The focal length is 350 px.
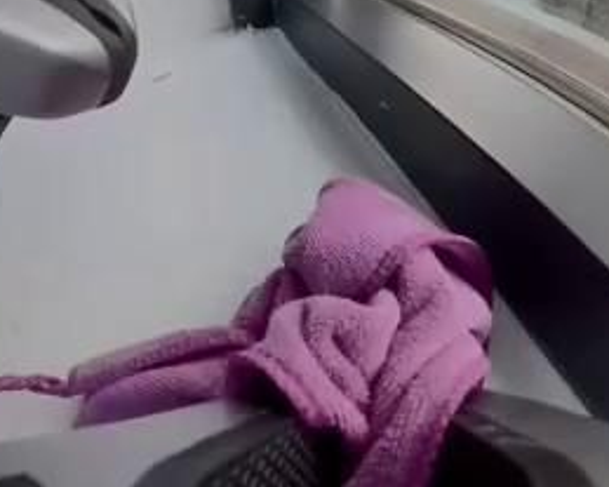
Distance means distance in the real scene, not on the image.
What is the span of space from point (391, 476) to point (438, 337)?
39mm

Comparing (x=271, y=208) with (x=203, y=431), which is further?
(x=271, y=208)

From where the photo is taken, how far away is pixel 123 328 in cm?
15.2

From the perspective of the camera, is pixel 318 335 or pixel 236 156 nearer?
pixel 318 335

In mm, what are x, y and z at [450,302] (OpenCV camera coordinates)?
(42, 18, 98)

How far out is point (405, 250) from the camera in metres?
0.106

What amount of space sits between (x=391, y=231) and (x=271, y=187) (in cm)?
9.9

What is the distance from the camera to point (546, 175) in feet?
0.322

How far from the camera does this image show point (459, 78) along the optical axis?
0.145m

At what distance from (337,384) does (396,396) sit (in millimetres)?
15

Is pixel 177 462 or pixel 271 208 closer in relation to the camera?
pixel 177 462

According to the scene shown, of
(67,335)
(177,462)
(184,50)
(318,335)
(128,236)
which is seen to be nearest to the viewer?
(177,462)

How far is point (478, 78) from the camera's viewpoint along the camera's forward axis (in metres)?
0.143

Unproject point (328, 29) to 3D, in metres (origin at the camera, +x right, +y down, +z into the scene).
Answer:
(0.012, -0.146, 0.217)

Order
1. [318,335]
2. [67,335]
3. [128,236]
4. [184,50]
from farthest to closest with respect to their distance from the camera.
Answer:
[184,50] > [128,236] > [67,335] > [318,335]

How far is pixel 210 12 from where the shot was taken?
0.367m

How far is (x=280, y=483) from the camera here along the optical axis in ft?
0.246

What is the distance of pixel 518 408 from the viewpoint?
73 millimetres

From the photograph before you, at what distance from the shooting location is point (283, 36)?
0.340 meters

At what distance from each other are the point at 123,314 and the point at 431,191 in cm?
15.1

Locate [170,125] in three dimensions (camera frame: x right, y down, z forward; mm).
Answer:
(-101, -84, 251)

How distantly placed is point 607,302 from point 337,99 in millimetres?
212

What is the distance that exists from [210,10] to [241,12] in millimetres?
53
